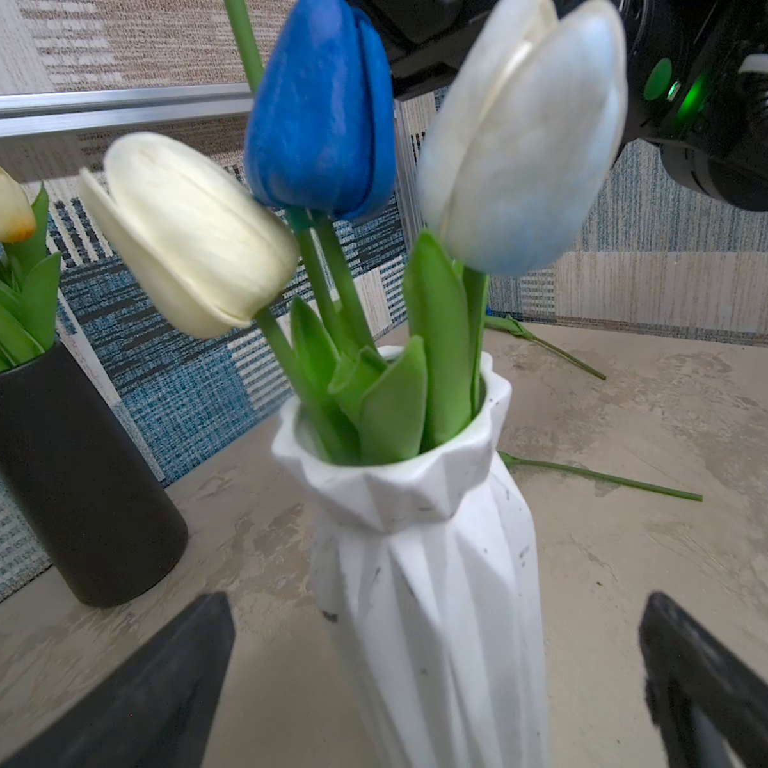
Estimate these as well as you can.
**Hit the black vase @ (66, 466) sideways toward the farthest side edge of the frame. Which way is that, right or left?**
Right

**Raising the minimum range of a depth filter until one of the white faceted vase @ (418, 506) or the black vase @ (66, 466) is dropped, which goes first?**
The white faceted vase

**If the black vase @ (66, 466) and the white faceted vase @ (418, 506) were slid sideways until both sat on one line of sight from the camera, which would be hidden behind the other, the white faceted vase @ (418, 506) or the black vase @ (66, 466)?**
The black vase

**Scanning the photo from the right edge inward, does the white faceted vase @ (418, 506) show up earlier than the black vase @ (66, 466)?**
Yes

